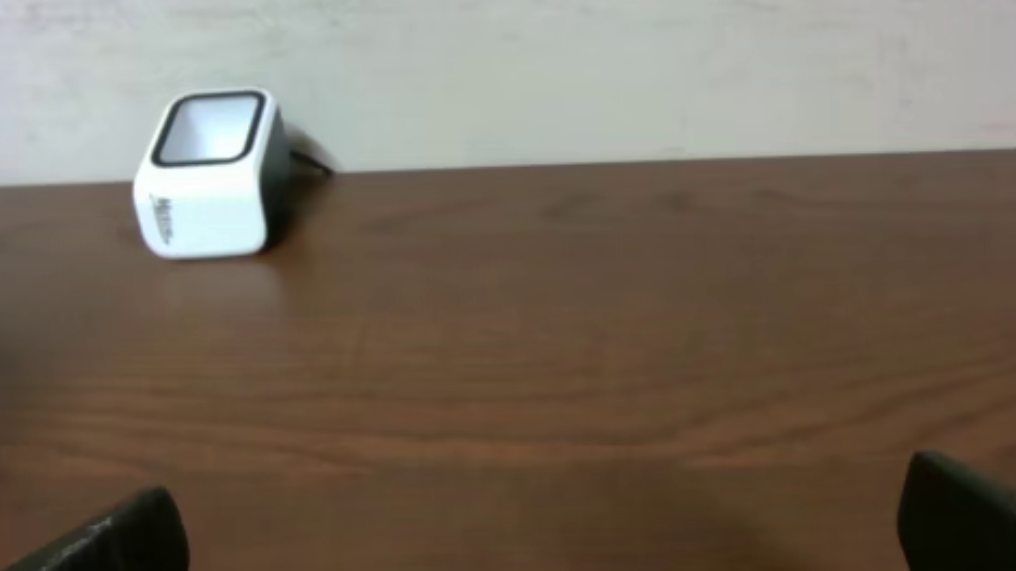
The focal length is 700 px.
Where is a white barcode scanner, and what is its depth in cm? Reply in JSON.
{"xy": [215, 165], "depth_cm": 47.7}
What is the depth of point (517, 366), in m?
0.376
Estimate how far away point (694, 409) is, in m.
0.341
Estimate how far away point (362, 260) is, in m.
0.485
